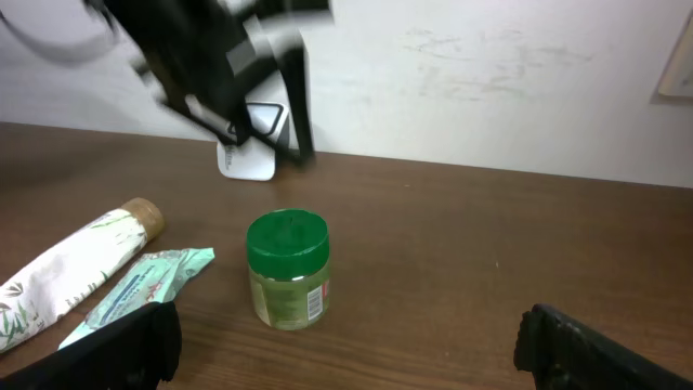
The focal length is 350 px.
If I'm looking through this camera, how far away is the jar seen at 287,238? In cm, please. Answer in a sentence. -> The jar seen at 287,238 appears at a camera distance of 27.5 cm.
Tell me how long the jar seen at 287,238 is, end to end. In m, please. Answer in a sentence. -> The longest side of the jar seen at 287,238 is approximately 0.101 m.
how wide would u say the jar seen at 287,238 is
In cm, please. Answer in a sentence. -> The jar seen at 287,238 is roughly 6.1 cm across.
